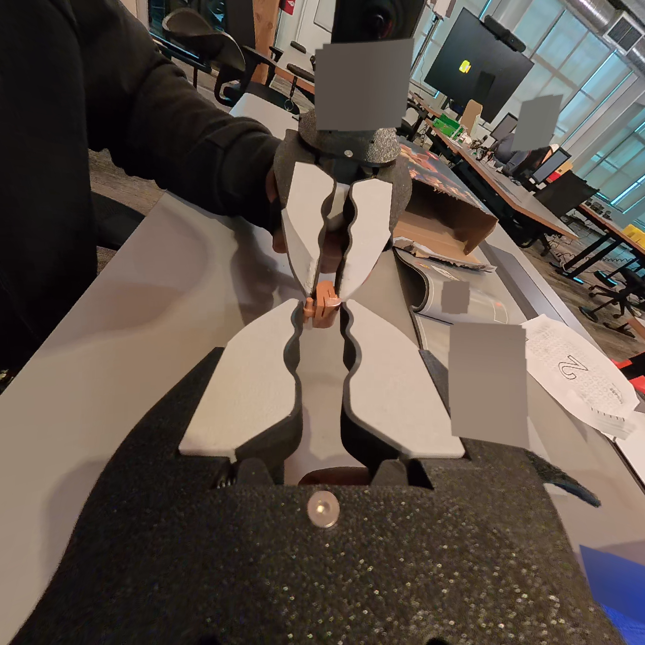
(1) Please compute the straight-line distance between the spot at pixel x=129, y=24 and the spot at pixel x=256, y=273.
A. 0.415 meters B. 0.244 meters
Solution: B. 0.244 meters
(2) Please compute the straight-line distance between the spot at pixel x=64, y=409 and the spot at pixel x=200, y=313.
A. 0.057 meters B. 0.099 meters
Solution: B. 0.099 meters
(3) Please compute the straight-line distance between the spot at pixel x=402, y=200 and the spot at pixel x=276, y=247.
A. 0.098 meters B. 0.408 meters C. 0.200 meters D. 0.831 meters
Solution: A. 0.098 meters
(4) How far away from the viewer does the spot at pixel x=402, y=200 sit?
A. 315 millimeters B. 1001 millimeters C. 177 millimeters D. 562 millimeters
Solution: C. 177 millimeters
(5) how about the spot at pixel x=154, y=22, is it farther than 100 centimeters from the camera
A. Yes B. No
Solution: A. Yes
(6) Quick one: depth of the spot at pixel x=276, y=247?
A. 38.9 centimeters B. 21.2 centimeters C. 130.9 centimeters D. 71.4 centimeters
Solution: B. 21.2 centimeters
